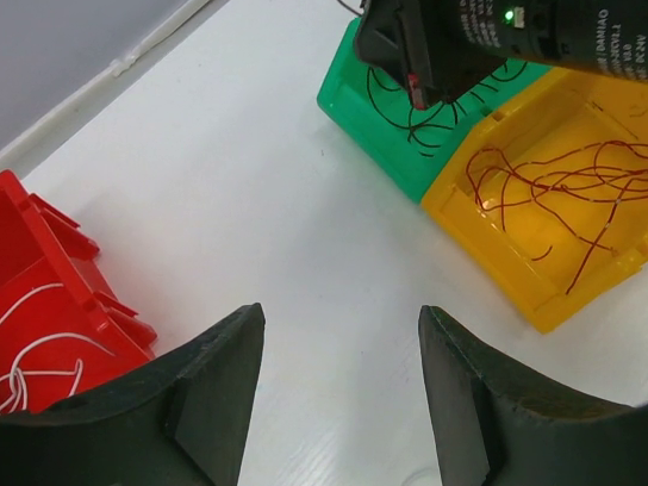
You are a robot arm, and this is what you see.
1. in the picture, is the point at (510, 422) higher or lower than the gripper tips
Lower.
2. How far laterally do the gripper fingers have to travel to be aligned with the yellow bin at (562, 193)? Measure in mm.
Right by 159 millimetres.
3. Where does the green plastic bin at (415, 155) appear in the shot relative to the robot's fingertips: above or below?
Above.
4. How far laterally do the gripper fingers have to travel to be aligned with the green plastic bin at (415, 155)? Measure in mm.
Right by 45 millimetres.
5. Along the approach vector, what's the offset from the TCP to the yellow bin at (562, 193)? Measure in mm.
175 millimetres.
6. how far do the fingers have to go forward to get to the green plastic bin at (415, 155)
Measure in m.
0.177 metres.
